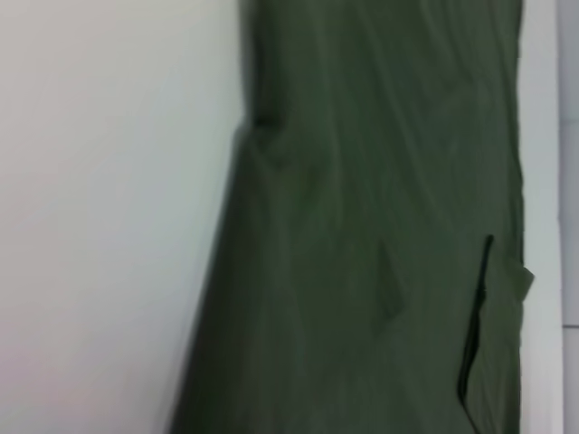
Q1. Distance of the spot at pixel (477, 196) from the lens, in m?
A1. ~0.507 m.

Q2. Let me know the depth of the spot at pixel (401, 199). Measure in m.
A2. ~0.365 m.

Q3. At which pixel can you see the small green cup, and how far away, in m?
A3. Small green cup not visible.

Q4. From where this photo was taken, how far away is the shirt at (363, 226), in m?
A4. ~0.316 m.

